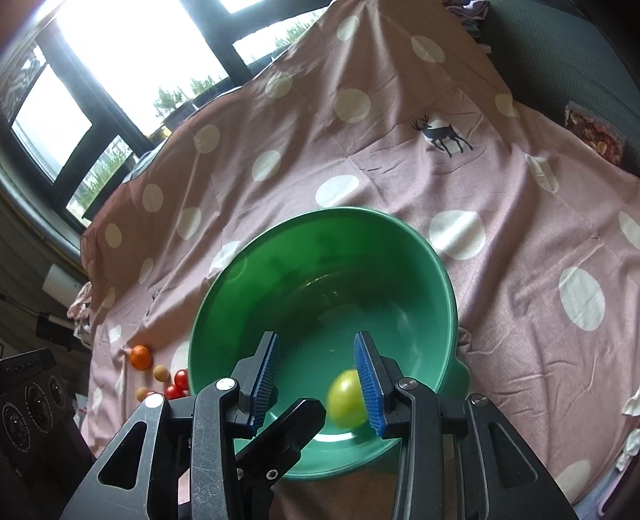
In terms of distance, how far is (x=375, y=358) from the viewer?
9.4 centimetres

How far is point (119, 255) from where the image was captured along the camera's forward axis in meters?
0.529

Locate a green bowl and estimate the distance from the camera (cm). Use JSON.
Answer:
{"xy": [448, 296], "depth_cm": 12.3}

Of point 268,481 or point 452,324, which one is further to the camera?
point 452,324

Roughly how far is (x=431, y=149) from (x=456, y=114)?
101 millimetres

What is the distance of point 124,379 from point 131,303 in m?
0.233

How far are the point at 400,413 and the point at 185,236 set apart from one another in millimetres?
512

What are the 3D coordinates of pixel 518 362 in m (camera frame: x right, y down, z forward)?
(0.158, 0.070, 0.139)

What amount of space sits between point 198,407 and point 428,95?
1.570 ft

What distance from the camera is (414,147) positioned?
1.083ft

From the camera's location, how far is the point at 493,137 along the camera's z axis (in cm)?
27.2

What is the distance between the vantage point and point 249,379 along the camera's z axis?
0.081m

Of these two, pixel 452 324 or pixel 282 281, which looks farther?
pixel 282 281

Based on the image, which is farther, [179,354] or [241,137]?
[241,137]

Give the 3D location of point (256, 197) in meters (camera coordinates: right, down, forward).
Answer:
(-0.113, -0.140, 0.422)

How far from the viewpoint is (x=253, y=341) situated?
24.4 cm

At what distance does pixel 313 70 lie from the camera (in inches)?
14.84

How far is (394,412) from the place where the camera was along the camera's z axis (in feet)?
0.227
